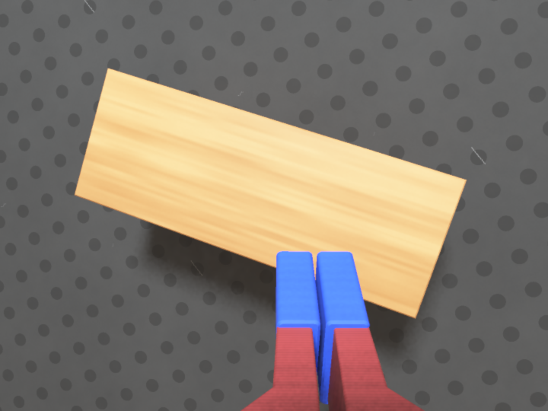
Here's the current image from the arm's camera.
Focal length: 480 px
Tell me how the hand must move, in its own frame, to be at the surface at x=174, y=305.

0.07 m left, then 0.11 m down, then 0.12 m forward.

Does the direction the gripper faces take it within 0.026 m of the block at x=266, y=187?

Yep.

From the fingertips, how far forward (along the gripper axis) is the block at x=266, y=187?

Approx. 0.07 m.

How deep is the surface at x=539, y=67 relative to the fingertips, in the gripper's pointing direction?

Approx. 0.15 m.

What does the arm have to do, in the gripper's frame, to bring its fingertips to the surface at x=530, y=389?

0.12 m right, then 0.13 m down, then 0.08 m forward.

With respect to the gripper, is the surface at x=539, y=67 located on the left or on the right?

Right.

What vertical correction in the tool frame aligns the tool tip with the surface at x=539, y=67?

0.02 m up.

